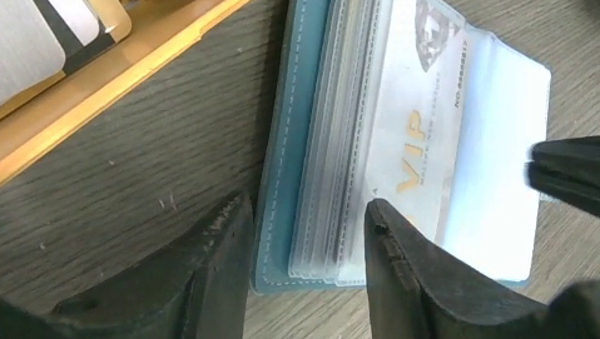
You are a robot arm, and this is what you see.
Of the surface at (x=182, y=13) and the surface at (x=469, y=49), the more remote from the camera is the surface at (x=469, y=49).
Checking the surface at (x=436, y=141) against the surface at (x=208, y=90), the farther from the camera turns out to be the surface at (x=436, y=141).
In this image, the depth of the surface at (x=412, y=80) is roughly 169 millimetres.
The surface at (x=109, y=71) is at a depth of 91 millimetres.
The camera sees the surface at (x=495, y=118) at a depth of 209 millimetres.
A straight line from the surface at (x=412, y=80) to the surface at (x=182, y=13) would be 85 millimetres long.
